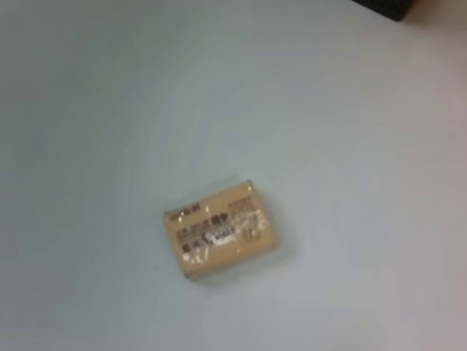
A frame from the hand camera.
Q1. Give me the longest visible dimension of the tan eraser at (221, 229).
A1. Best guess, 0.032 meters.

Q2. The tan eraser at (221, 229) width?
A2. Best guess: 0.023 meters.

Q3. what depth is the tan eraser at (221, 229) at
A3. 0.216 meters or so.

